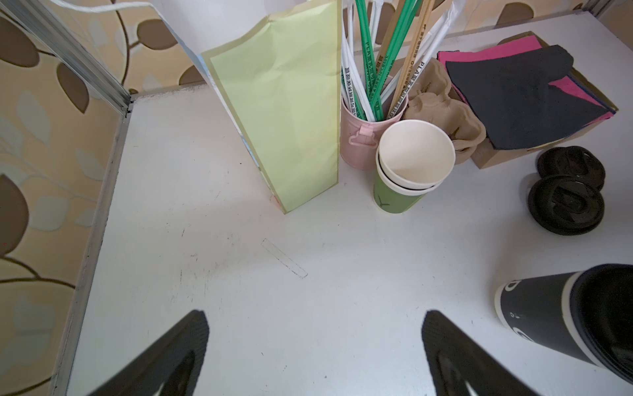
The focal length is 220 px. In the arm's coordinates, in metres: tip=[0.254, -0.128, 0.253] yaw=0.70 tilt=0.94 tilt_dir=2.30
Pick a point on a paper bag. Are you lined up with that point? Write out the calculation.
Paper bag: at (284, 112)
Going straight down, the gripper lands at: (320, 320)
Offset right in the image ≈ -0.029 m
Offset up in the image ≈ 0.166 m
Image right, in the arm's axes = (cos(yaw), sin(yaw)) = (cos(0.70), sin(0.70)) = (0.765, 0.644)
Image up, in the arm's axes = (-sin(yaw), cos(yaw)) = (-0.644, 0.765)
Move = offset right · image right + offset up · image up = -0.029 · (0.765, 0.644) + 0.166 · (-0.644, 0.765) = (-0.129, 0.108) m
Target = tip + move = (0.254, -0.128) + (-0.129, 0.108) = (0.125, -0.020) m
Distance to move = √((-0.129)² + 0.108²) = 0.168 m
Lined up (within 0.02 m)? 0.168 ≥ 0.02, so no
